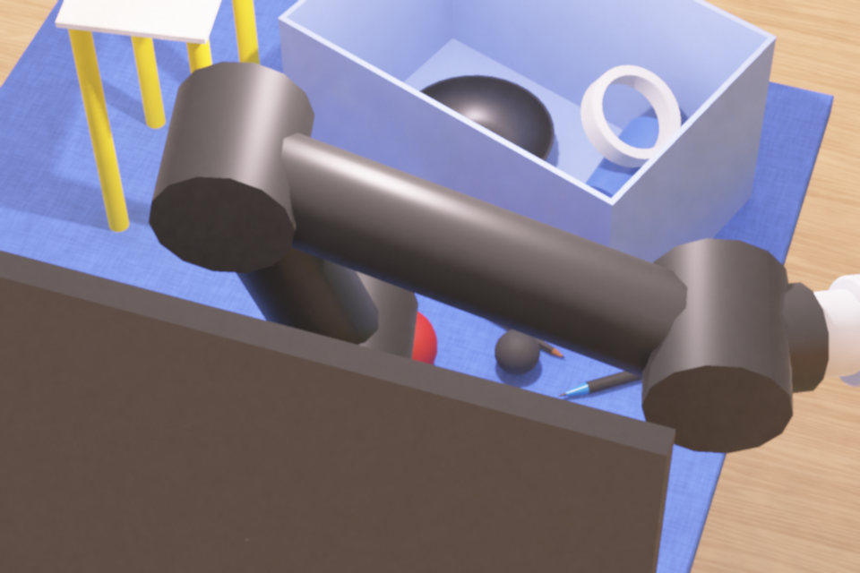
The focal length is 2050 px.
Which object lies further away from the lens, the spot at column 762, row 256 or the ball at column 517, row 353?
[a] the ball at column 517, row 353
[b] the spot at column 762, row 256
=> a
what depth is the spot at column 761, row 214 at
[a] 4.43 m
[b] 2.04 m
[c] 3.01 m
[d] 6.53 m
=> b
The spot at column 456, row 285 is how far from the camera?
[a] 1.50 m
[b] 0.97 m
=> a
how far the spot at column 761, row 214 from the ball at column 517, row 353
[a] 0.32 m
[b] 0.69 m
[c] 0.47 m
=> a
depth of the spot at column 327, row 287
[a] 0.99 m
[b] 1.60 m
=> b
Find which of the spot at column 63, row 175 and the spot at column 298, row 140 lies farther from the camera.
[a] the spot at column 63, row 175
[b] the spot at column 298, row 140
=> a
is the camera less than 2.9 m away from the spot at column 49, row 559
[a] Yes
[b] No
=> a
What distance separates the spot at column 298, row 140 from the spot at column 63, row 175?
[a] 0.63 m
[b] 0.38 m
=> a
